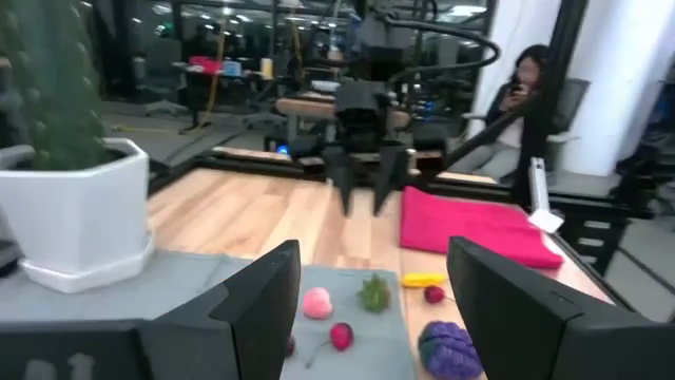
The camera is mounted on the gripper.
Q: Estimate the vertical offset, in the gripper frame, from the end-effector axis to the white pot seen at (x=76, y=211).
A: 7.5 centimeters down
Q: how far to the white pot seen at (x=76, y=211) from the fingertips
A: 35.1 centimeters
